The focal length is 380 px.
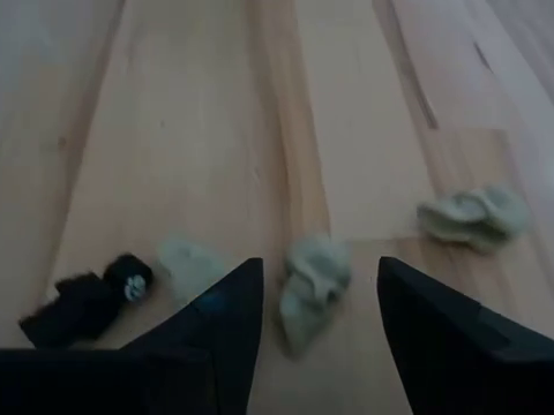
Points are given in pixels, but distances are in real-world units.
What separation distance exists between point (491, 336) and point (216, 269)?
70 millimetres

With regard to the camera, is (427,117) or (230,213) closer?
(230,213)

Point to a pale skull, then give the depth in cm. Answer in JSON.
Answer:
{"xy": [311, 289], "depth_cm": 10.5}

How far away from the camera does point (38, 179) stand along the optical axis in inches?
5.57

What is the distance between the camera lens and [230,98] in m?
0.17

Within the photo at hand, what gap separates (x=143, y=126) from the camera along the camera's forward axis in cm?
15.8

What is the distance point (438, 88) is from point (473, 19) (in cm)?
6.8

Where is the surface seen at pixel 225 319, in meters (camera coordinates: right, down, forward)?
(-0.009, 0.021, 0.069)

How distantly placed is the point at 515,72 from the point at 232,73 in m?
0.14

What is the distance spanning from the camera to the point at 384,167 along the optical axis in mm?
150

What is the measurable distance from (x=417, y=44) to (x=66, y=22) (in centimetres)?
18.3

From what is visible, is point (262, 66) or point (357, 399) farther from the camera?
point (262, 66)

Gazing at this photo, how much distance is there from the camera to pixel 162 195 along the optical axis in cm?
13.9

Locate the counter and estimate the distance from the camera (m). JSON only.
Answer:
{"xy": [200, 128], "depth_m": 0.158}

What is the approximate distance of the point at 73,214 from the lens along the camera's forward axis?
13.4cm

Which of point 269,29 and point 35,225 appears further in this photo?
point 269,29

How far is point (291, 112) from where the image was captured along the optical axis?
16.5cm

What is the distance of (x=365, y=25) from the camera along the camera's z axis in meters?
0.20

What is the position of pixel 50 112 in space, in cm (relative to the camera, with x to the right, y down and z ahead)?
(-9.7, -4.1, 16.0)
